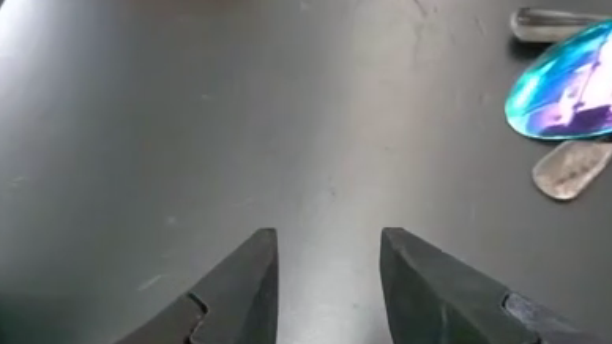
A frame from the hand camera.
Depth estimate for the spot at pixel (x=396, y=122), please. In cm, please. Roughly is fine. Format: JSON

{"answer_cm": 22}

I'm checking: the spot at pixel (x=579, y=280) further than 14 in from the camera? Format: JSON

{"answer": false}

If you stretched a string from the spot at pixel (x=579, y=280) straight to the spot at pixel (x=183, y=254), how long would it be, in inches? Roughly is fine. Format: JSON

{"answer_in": 6}

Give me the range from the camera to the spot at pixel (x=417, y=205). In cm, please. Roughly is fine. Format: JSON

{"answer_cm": 20}

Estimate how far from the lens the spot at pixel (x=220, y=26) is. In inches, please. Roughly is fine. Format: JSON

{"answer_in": 10}

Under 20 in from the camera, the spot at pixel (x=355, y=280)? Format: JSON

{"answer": true}

